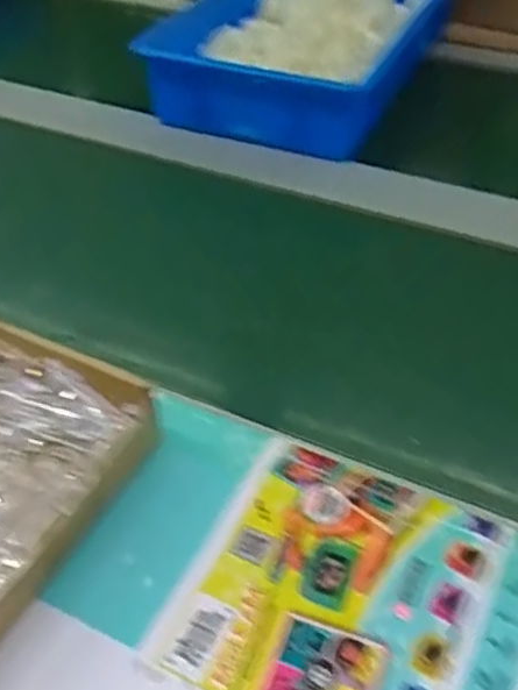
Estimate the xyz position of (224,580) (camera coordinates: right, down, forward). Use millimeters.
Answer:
(-22, 146, 456)

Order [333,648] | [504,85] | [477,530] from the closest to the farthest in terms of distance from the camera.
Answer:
[333,648], [477,530], [504,85]

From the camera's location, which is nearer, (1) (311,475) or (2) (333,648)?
(2) (333,648)

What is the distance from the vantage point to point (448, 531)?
1.574ft

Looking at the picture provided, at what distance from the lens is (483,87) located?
3.697ft

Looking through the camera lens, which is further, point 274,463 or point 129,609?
point 274,463

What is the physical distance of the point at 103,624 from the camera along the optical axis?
436mm

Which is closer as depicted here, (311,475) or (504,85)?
(311,475)

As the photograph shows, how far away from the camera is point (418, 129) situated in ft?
3.869

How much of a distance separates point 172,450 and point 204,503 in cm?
4.8

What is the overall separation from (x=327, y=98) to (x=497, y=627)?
1.817 ft

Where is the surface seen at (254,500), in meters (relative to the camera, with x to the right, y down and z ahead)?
(-0.003, 0.105, 0.495)

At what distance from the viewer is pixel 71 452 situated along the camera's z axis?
49.8cm

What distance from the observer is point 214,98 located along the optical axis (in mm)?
834

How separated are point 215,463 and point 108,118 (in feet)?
1.910

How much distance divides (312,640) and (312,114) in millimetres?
566

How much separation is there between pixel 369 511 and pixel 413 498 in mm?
36

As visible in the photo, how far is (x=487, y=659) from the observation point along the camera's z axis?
42.1 centimetres

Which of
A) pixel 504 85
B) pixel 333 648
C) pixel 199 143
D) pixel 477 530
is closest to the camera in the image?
pixel 333 648

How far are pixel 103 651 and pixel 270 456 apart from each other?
0.171m

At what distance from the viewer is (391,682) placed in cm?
41.3

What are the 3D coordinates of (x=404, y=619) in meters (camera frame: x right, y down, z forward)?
(0.087, 0.164, 0.439)

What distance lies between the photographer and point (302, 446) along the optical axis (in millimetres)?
533
